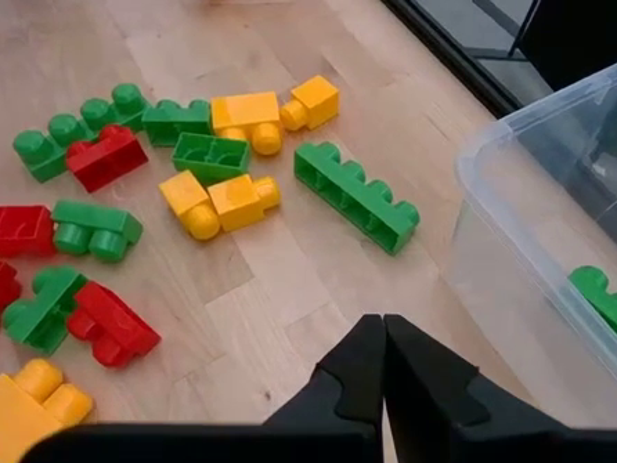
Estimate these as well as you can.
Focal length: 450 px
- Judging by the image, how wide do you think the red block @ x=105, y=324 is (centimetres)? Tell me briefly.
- The red block @ x=105, y=324 has a width of 4.0 cm.
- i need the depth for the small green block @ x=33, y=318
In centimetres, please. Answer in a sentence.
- From the viewpoint of this photo, the small green block @ x=33, y=318 is 32.7 cm away.
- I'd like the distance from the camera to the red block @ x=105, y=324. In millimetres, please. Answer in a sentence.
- Measured from the camera, the red block @ x=105, y=324 is 327 mm away.
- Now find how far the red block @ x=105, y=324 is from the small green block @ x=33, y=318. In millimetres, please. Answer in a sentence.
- A straight line from the small green block @ x=33, y=318 to the red block @ x=105, y=324 would be 53 mm long.
